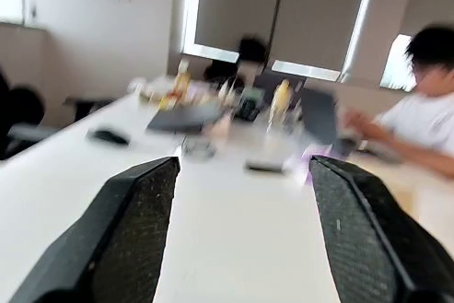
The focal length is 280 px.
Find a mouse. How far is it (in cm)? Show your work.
Pixel: (105, 135)
Endpoints: (92, 131), (129, 141)
Size in pixels = √((129 - 92)² + (141 - 131)²) = 38 px
Actual size ≈ 9.2 cm
Distance = focal length · actual size / size in pixels = 280 · 9.2 / 38 = 67.8 cm
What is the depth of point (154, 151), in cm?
71.2
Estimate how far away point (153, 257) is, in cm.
7.9
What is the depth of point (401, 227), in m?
0.06
